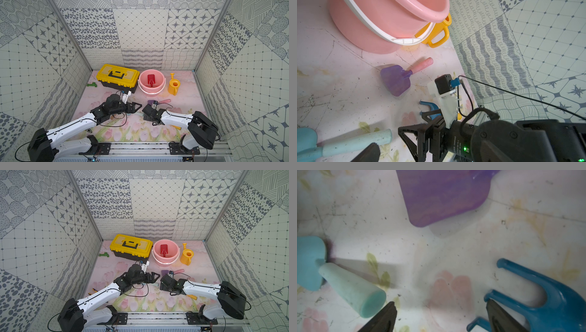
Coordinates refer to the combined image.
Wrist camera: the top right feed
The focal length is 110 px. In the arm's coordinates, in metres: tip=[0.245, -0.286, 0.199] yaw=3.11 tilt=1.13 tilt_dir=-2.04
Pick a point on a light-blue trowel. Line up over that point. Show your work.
Light-blue trowel: pixel (303, 148)
Spot straight below the gripper: (369, 148)
Offset right in the picture: about -0.091 m
Offset up in the picture: about 0.000 m
Picture right, in the arm's axes = (cos(yaw), sin(yaw)) = (cos(3.11), sin(3.11)) = (-1.000, 0.032)
Picture up, in the arm's axes = (-sin(yaw), cos(yaw)) = (-0.032, -1.000)
Move = offset right * picture right + offset up * picture up = -0.091 * (-1.000, 0.032) + 0.000 * (-0.032, -1.000) = (0.091, -0.003) m
Goal = tip + move = (0.245, -0.286) + (0.091, -0.003) = (0.336, -0.289) m
Distance to move = sqrt(0.091^2 + (-0.003)^2) = 0.091 m
Lined up to begin with (within 0.02 m)? 0.091 >= 0.02, so no
